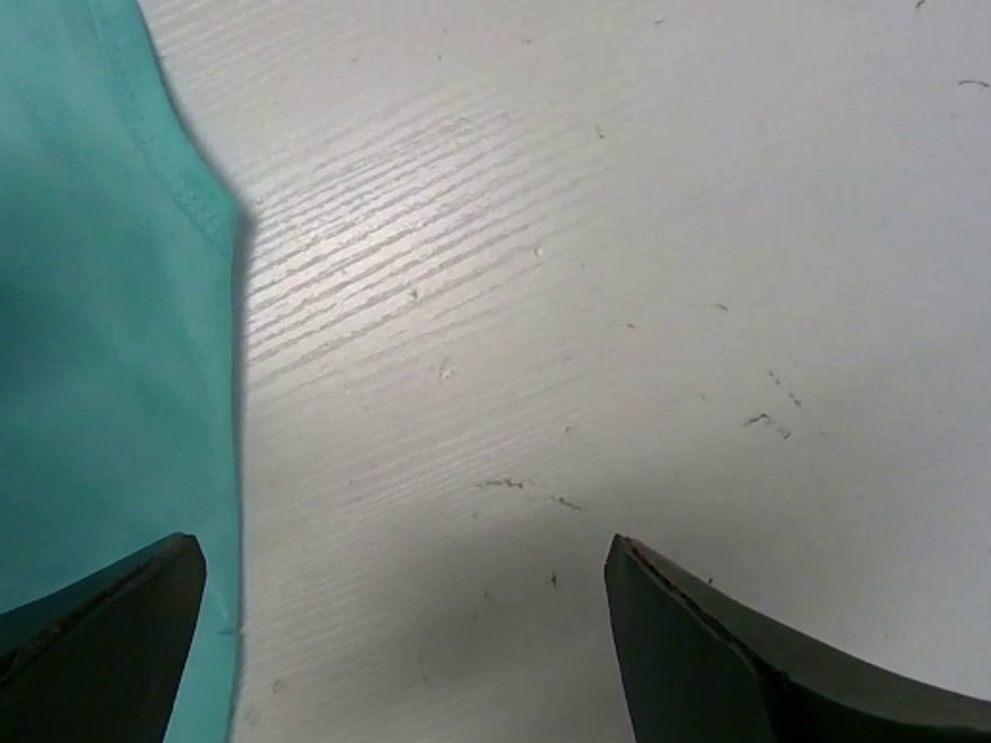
| L/R of the teal cloth at [25, 222] w.r.t. gripper | left |
| the teal cloth at [25, 222] forward separation from the fingertips along the approach axis | 134 mm |
